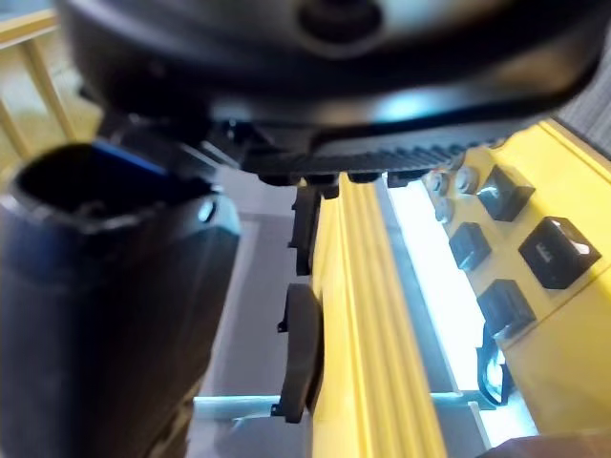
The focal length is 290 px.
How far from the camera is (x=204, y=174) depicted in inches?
2.52

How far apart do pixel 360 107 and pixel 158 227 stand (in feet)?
0.145

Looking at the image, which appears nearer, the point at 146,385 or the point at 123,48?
the point at 123,48

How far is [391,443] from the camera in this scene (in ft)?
0.464

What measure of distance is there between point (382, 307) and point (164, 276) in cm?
15.6

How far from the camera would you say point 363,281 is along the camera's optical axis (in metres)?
0.205

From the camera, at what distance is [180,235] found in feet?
0.203

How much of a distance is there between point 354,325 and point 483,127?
15.1 cm

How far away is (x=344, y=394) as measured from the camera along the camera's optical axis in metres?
0.186

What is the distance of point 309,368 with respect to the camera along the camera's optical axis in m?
0.303

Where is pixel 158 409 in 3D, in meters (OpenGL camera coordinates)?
(-0.040, -0.046, -0.076)

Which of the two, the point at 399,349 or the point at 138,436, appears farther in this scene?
the point at 399,349

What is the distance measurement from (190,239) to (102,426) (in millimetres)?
43

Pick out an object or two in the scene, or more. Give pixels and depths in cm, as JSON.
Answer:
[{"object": "housings", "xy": [304, 353], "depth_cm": 30.5}]

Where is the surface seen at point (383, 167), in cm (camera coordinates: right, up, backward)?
(1.9, 1.7, -7.5)

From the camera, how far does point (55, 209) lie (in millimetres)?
46

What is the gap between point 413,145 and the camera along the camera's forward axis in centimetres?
6.2

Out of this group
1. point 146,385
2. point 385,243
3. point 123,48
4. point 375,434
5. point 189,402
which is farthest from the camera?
point 385,243
